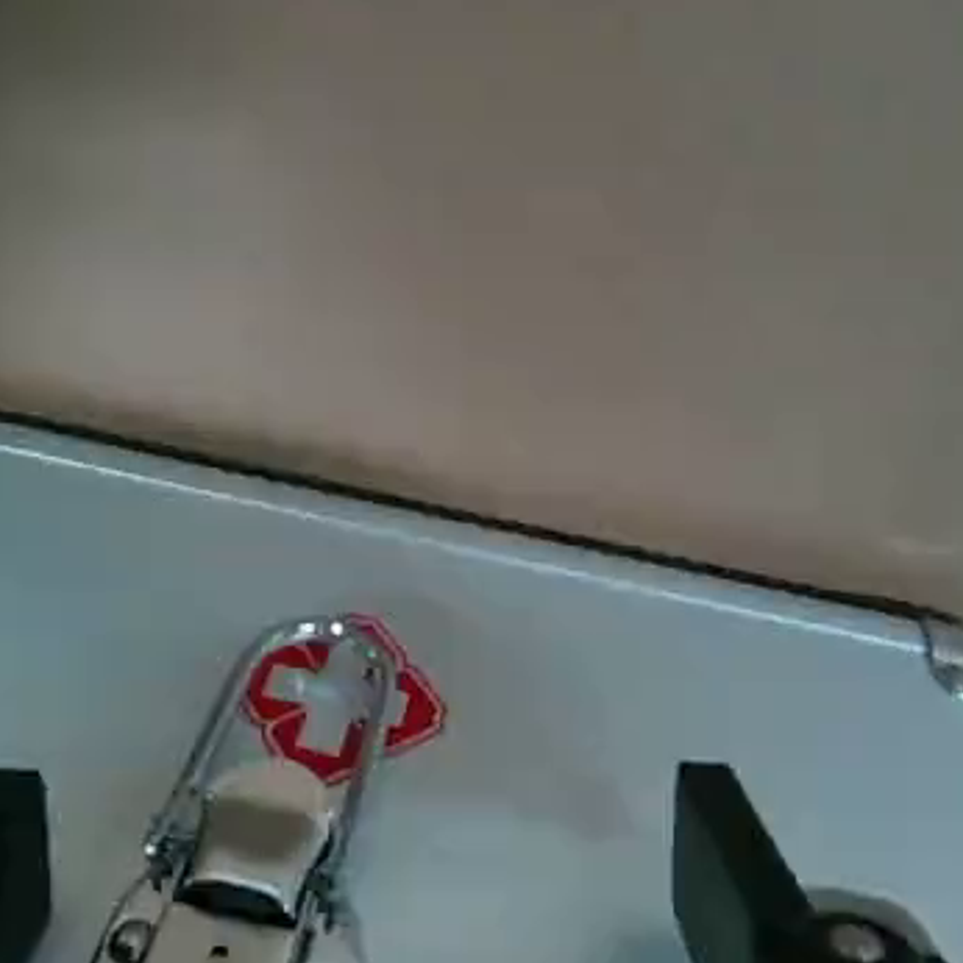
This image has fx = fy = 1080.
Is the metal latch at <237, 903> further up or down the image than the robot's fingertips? The metal latch at <237, 903> is further down in the image.
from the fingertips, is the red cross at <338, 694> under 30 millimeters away Yes.
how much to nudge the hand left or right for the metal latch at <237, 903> 15 millimeters to the left or so.
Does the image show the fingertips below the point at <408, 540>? Yes.
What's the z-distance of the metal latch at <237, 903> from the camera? Roughly 137 millimeters.
